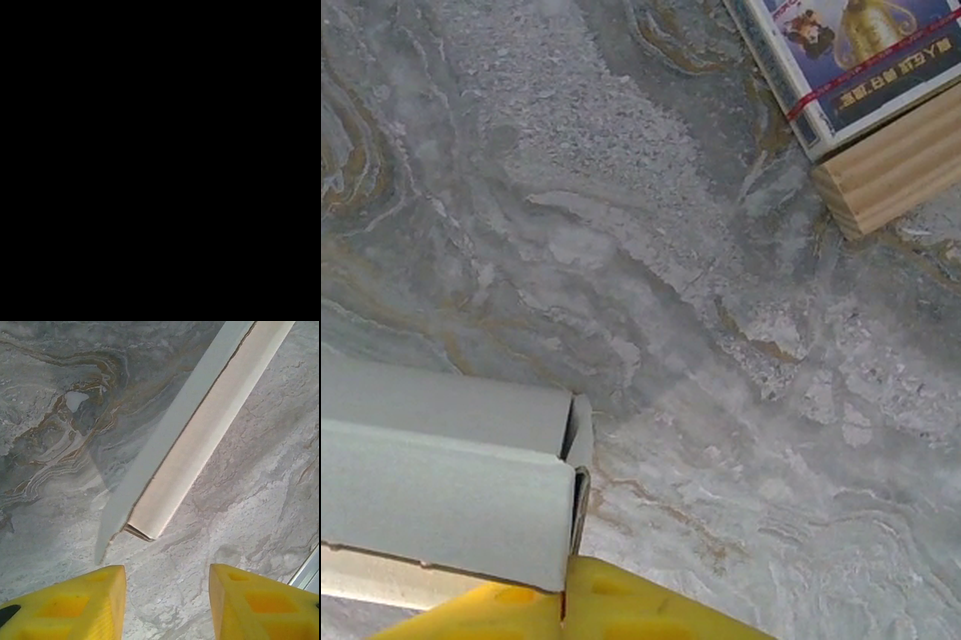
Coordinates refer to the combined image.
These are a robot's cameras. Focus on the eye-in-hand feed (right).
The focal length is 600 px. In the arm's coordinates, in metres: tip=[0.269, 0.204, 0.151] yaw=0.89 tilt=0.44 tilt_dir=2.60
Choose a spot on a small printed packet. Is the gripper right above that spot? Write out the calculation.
Small printed packet: pixel (875, 61)
Going straight down, the gripper lands at: (582, 454)
Error right in the image ~ 0.102 m
Error up in the image ~ 0.135 m
Image right, in the arm's axes = (cos(yaw), sin(yaw)) = (cos(0.89), sin(0.89)) = (0.629, 0.777)
Image up, in the arm's axes = (-sin(yaw), cos(yaw)) = (-0.777, 0.629)
Move = error right * image right + error up * image up = 0.102 * (0.629, 0.777) + 0.135 * (-0.777, 0.629) = (-0.041, 0.164) m
New position = tip + move = (0.269, 0.204) + (-0.041, 0.164) = (0.228, 0.368) m
Distance to move = sqrt((-0.041)**2 + 0.164**2) = 0.169 m
Lined up (within 0.02 m)? 0.169 >= 0.02, so no
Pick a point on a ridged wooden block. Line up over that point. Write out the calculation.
Ridged wooden block: pixel (911, 161)
Going straight down, the gripper lands at: (582, 454)
Error right in the image ~ 0.116 m
Error up in the image ~ 0.103 m
Image right, in the arm's axes = (cos(yaw), sin(yaw)) = (cos(0.89), sin(0.89)) = (0.629, 0.777)
Image up, in the arm's axes = (-sin(yaw), cos(yaw)) = (-0.777, 0.629)
Move = error right * image right + error up * image up = 0.116 * (0.629, 0.777) + 0.103 * (-0.777, 0.629) = (-0.007, 0.155) m
New position = tip + move = (0.269, 0.204) + (-0.007, 0.155) = (0.262, 0.359) m
Distance to move = sqrt((-0.007)**2 + 0.155**2) = 0.155 m
Lined up already (within 0.02 m)? 0.155 >= 0.02, so no
